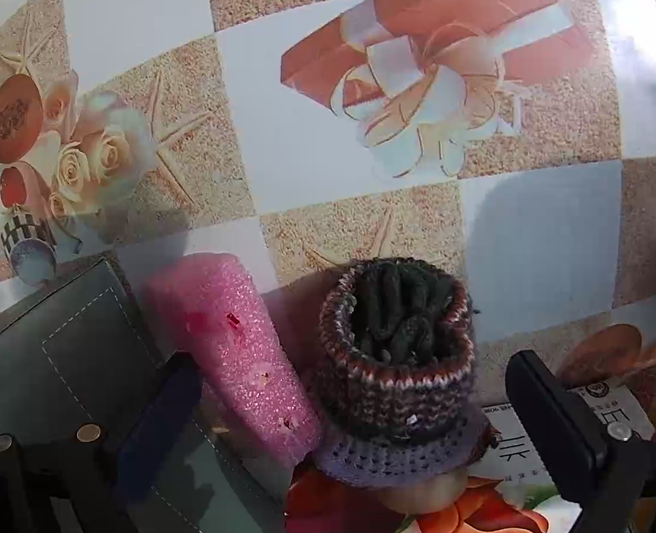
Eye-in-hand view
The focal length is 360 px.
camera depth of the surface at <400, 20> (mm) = 88
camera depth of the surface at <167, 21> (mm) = 92
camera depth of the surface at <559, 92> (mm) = 89
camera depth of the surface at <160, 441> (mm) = 80
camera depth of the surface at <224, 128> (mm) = 107
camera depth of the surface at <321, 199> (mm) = 113
